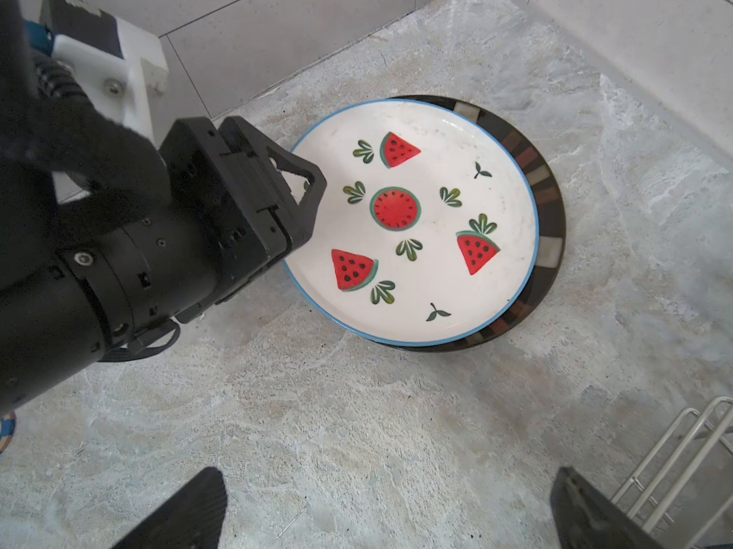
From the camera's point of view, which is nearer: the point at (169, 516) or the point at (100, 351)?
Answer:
The point at (169, 516).
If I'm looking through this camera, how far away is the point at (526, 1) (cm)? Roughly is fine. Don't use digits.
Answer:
Forty centimetres.
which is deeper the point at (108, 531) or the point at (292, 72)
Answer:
The point at (292, 72).
